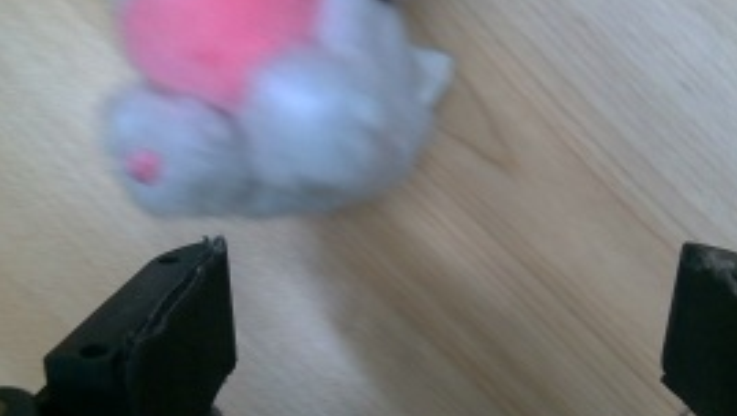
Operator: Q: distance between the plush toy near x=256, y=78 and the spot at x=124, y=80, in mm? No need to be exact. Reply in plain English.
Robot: Roughly 71 millimetres in a straight line.
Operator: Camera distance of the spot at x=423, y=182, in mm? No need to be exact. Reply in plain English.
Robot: Its depth is about 137 millimetres.
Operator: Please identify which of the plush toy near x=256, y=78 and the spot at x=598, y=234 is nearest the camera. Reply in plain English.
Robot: It's the plush toy near x=256, y=78.
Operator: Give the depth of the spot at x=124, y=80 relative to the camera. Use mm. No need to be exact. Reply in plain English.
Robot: I'd say 146 millimetres.
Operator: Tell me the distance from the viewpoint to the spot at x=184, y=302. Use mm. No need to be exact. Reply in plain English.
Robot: Around 80 millimetres.
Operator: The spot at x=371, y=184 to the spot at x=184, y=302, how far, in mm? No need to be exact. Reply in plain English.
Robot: It's about 34 millimetres.
